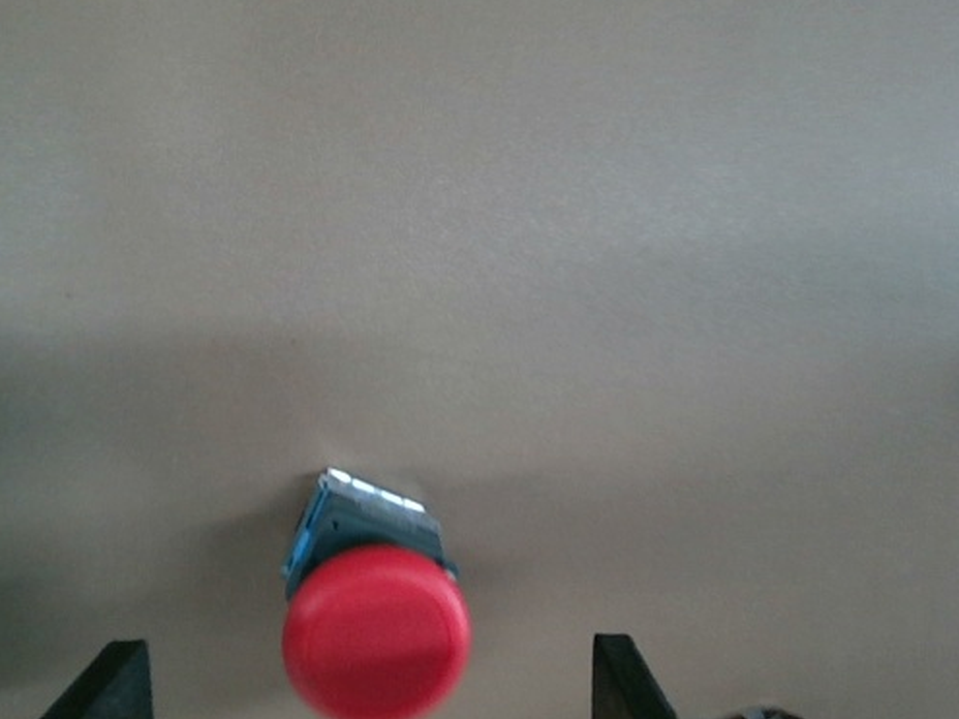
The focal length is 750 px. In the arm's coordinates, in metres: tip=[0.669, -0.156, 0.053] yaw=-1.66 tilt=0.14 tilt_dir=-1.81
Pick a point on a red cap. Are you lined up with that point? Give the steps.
Red cap: at (376, 634)
Going straight down, the gripper lands at: (375, 654)
Gap right in the image ≈ -0.001 m
Gap up in the image ≈ 0.008 m
Image right, in the arm's axes = (cos(yaw), sin(yaw)) = (cos(-1.66), sin(-1.66)) = (-0.089, -0.996)
Image up, in the arm's axes = (-sin(yaw), cos(yaw)) = (0.996, -0.089)
Move = gap right · image right + gap up · image up = -0.001 · (-0.089, -0.996) + 0.008 · (0.996, -0.089) = (0.008, 0.000) m
Target = tip + move = (0.669, -0.156) + (0.008, 0.000) = (0.677, -0.156) m
Distance to move = √(0.008² + 0.000²) = 0.008 m
Lined up (within 0.02 m)? 0.008 < 0.02, so yes
